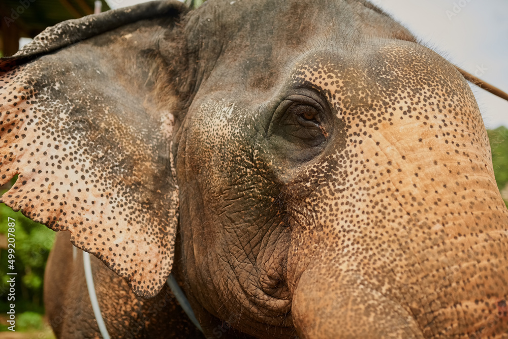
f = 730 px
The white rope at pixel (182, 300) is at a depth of 2.01 m.
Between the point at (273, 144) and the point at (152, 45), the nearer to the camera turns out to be the point at (273, 144).
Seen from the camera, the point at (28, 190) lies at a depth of 1.73 m.
